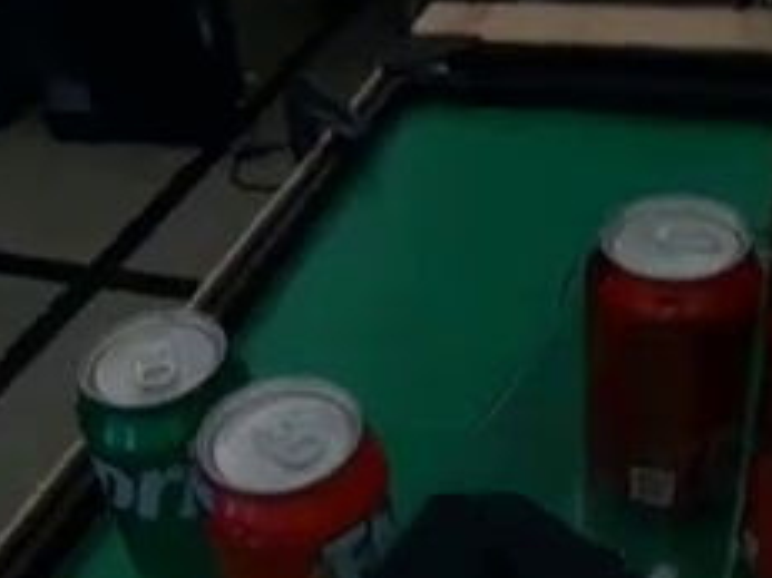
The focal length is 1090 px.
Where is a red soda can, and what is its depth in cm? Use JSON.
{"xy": [673, 265], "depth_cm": 39.0}
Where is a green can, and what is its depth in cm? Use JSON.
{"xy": [162, 369], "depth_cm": 38.9}
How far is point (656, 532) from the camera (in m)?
0.453
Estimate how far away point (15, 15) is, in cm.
270.2
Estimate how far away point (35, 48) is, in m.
2.739
